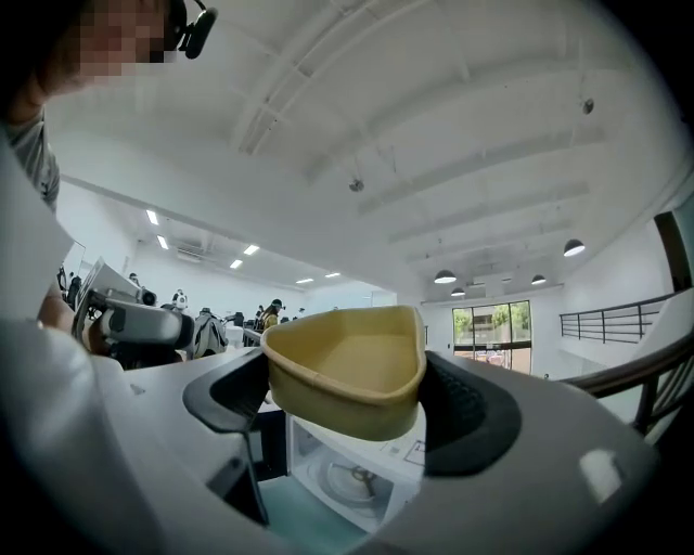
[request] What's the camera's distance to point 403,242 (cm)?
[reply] 472.9 cm or so.
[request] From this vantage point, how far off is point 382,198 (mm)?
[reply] Around 3389 mm.
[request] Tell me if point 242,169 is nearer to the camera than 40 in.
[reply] no
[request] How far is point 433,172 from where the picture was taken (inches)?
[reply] 103.9 in or so.
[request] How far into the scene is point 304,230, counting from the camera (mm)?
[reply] About 2794 mm.
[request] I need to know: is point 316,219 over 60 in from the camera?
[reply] yes
